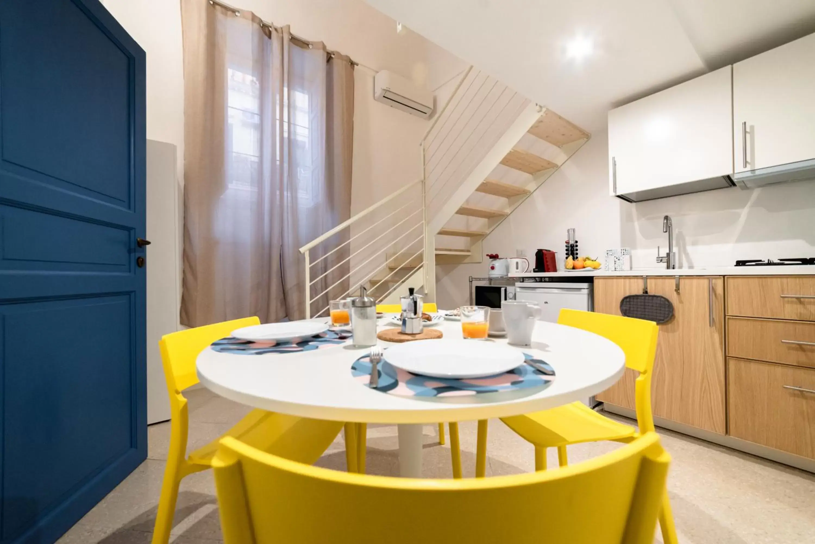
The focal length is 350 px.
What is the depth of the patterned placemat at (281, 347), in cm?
91.3
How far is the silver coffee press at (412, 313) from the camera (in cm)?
103.1
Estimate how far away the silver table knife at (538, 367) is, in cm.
64.9
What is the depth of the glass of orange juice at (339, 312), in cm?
123.1
